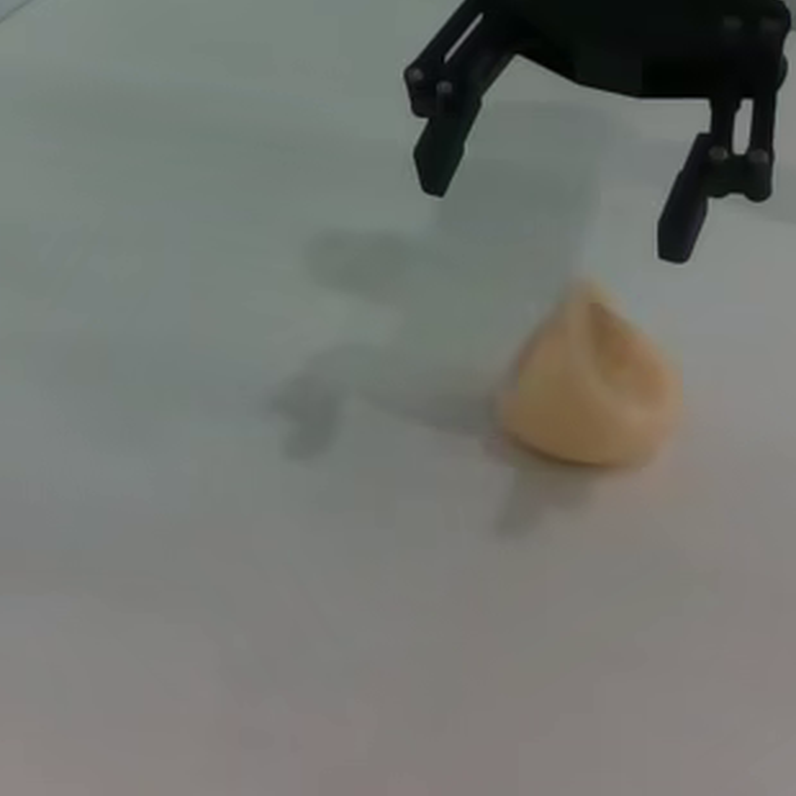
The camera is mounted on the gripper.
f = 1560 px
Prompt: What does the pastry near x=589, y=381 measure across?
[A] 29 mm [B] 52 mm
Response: [B] 52 mm

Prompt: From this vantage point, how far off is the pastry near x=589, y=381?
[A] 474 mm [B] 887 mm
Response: [A] 474 mm

